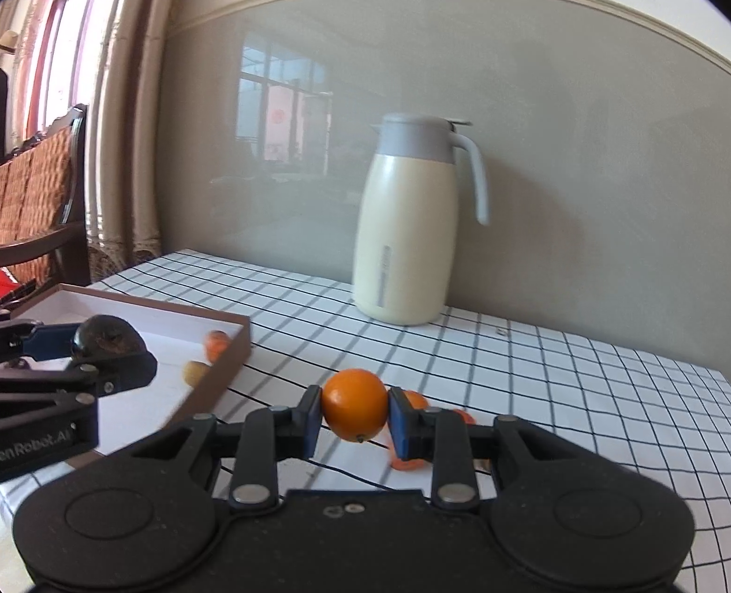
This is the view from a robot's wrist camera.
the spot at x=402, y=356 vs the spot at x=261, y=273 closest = the spot at x=402, y=356
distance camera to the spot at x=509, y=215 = 488 mm
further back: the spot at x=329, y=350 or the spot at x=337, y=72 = the spot at x=337, y=72
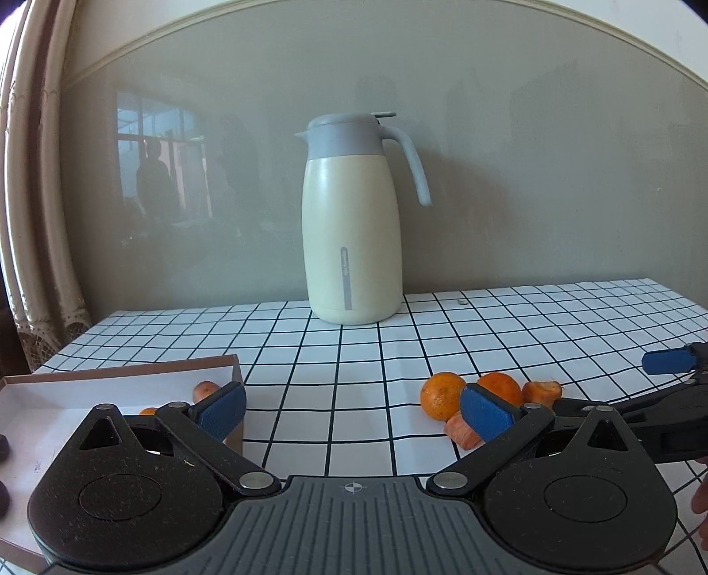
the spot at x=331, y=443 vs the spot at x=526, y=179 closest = the spot at x=331, y=443
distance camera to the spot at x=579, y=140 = 449 mm
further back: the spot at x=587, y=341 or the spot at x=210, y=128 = the spot at x=210, y=128
